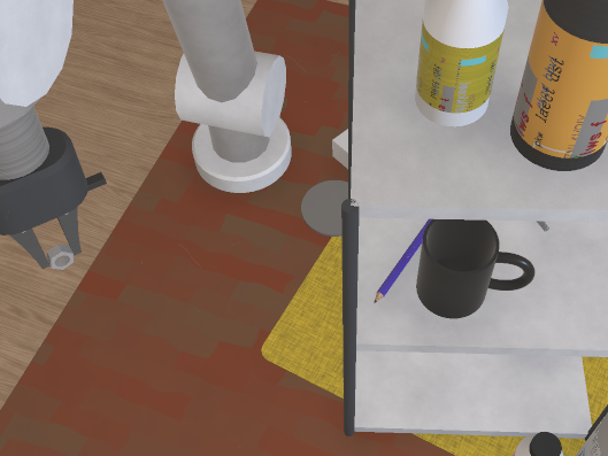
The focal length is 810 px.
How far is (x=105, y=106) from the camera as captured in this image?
2.43 m

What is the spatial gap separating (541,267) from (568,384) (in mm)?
233

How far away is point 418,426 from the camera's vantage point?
0.92 meters

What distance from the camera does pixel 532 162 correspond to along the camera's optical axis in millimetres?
572

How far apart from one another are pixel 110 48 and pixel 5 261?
0.79 meters

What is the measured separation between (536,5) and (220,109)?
46.5 centimetres

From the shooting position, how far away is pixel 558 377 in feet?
3.11

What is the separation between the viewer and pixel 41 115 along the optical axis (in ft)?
7.96

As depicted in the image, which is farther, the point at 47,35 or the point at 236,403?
the point at 236,403

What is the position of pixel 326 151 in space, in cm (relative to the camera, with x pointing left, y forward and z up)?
(-3.3, 117.0, 11.1)

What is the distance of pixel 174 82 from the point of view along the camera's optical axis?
8.126ft

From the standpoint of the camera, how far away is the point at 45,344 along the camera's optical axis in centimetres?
102.1

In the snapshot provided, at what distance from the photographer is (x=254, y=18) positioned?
1328 millimetres

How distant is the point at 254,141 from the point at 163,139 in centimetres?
131.1

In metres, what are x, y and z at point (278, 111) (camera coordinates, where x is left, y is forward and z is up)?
(0.034, 1.085, 0.155)

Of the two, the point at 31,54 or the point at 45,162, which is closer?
the point at 31,54

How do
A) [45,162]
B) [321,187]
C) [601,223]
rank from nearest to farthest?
[45,162] < [601,223] < [321,187]
